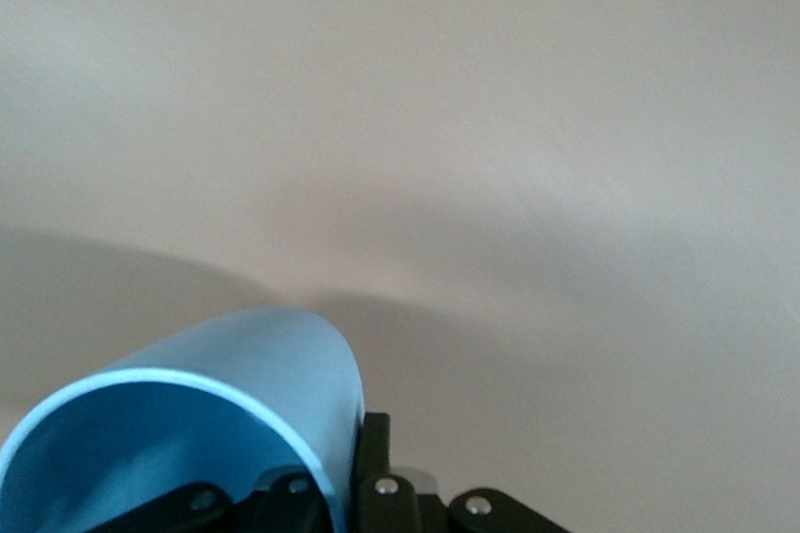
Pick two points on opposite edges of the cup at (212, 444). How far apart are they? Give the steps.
True size ≈ 7.8 cm
Endpoints: (10, 433), (353, 453)
Size in pixels = sqrt((353 - 10)^2 + (453 - 433)^2) = 344 px
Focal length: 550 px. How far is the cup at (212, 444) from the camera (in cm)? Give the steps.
Distance from the camera = focal length * true size / size in pixels = 550 * 7.8 / 344 = 12.5 cm
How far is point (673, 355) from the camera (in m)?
0.288
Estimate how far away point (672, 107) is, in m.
0.263
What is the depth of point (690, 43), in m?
0.259
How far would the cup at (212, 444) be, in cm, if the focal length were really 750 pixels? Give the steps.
Distance from the camera = focal length * true size / size in pixels = 750 * 7.8 / 344 = 17.0 cm
